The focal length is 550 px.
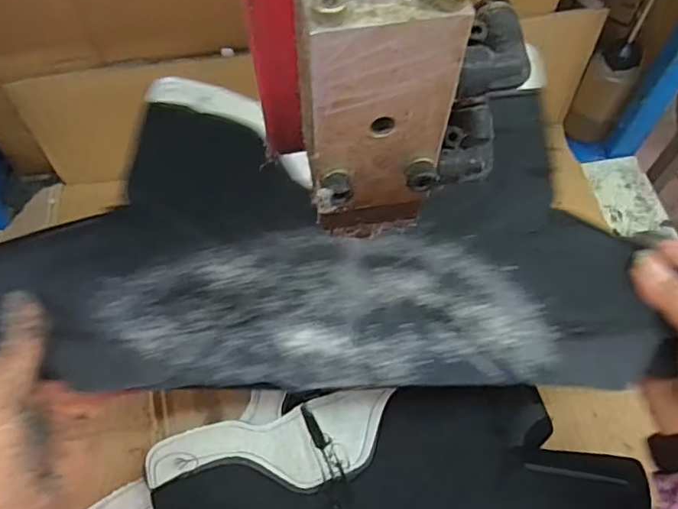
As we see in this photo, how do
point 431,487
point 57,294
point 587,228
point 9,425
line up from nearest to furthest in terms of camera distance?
point 9,425
point 57,294
point 587,228
point 431,487

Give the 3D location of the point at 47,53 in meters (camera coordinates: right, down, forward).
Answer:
(-0.242, -0.166, 0.447)

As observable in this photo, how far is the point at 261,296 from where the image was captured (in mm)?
288

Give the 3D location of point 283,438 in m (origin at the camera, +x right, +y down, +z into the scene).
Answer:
(-0.042, 0.138, 0.405)

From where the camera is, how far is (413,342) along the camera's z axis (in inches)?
11.64

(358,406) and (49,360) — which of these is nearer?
(49,360)

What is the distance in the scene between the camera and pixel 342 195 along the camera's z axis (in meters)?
0.147

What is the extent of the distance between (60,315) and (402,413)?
0.808 ft

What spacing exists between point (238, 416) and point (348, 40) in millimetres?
374

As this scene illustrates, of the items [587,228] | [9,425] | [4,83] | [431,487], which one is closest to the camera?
[9,425]

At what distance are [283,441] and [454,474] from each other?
12.6 centimetres

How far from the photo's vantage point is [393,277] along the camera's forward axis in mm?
305

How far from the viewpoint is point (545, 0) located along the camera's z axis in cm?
47.4

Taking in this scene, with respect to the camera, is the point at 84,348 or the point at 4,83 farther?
the point at 4,83

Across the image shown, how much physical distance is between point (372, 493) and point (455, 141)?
11.61 inches

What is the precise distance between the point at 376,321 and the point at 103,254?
6.02 inches

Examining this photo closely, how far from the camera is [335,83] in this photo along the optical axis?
12.2cm

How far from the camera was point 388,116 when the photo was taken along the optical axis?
0.135m

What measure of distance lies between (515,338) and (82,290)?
23.1 centimetres

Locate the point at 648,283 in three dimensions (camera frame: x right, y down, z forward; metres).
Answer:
(0.169, 0.016, 0.306)

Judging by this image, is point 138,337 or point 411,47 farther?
point 138,337

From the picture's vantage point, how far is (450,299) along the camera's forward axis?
0.302 meters

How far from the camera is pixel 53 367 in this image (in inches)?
10.77
